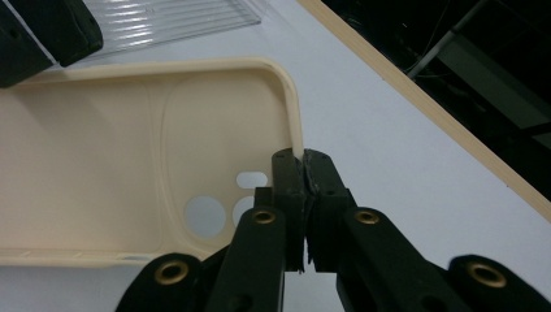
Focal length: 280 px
<question>Say the depth of pixel x=337, y=117. Tell me briefly.</question>
<answer>It's roughly 12.0 inches from the lens.</answer>
<question>Which of these is closer to the viewer: pixel x=14, y=252 or pixel x=433, y=186? Tell me briefly.</question>
<answer>Pixel x=14, y=252 is closest.</answer>
<question>Distance of pixel x=433, y=186 relative to pixel x=337, y=117? Tell me briefly.</question>
<answer>My estimate is 4.9 inches.</answer>
<question>How far is pixel x=107, y=92 from where the picture was taken? Tell me briefly.</question>
<answer>Depth: 3.8 inches.</answer>
